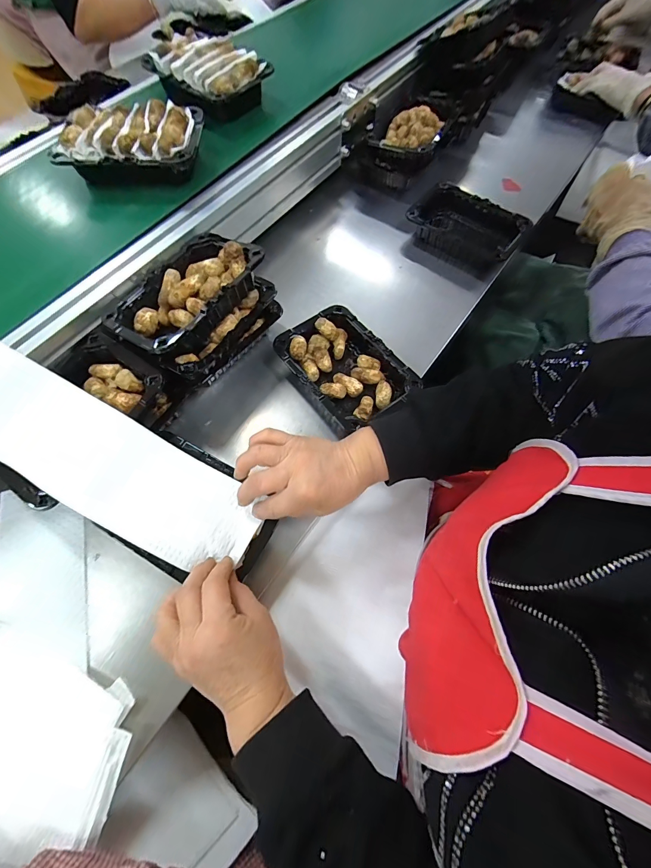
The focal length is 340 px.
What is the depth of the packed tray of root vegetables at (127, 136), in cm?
46.4
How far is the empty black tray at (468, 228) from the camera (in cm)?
60.7
